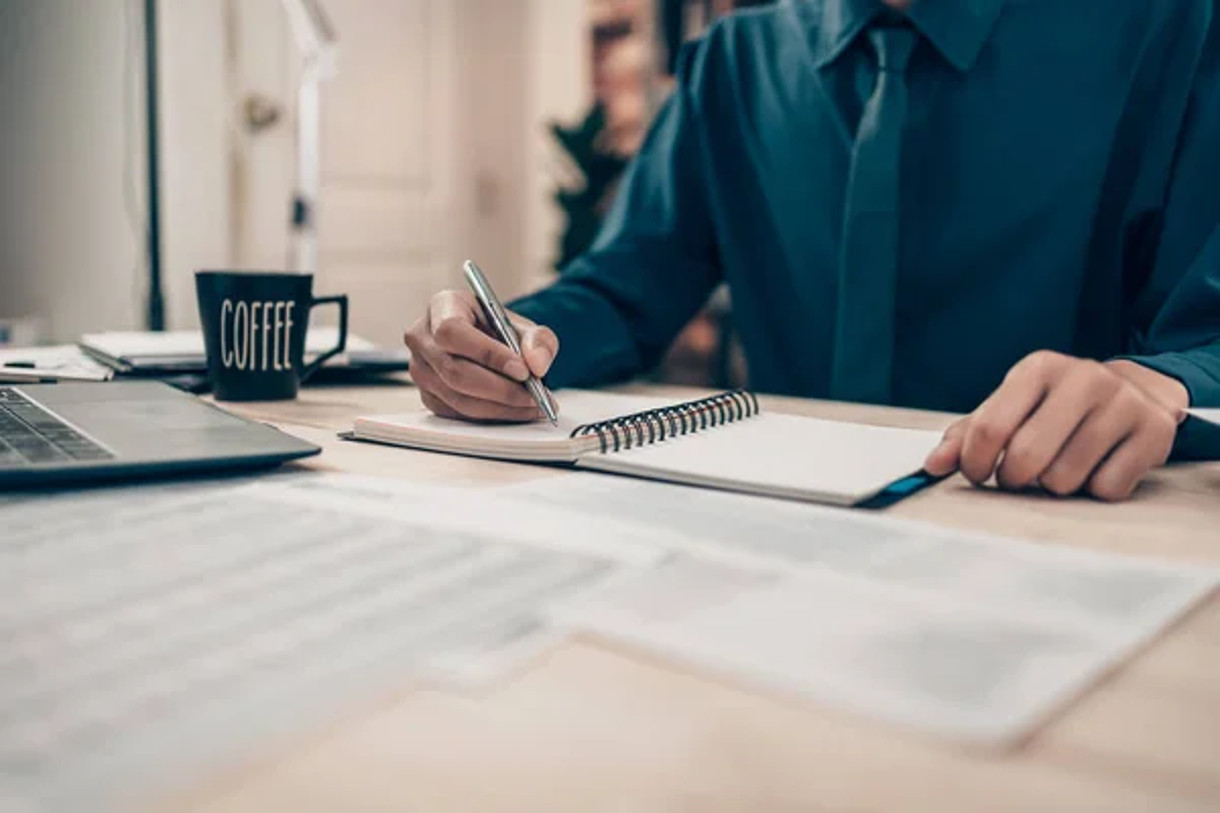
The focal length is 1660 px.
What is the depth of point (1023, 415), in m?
0.924
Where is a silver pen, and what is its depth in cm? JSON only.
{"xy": [507, 334], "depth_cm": 106.3}
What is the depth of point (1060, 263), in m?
1.393
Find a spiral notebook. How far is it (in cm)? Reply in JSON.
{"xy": [686, 444], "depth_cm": 100.6}
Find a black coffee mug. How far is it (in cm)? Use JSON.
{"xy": [261, 332], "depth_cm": 118.9}
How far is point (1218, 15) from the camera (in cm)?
130.8
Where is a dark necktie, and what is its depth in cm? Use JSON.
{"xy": [873, 230], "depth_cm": 137.2}
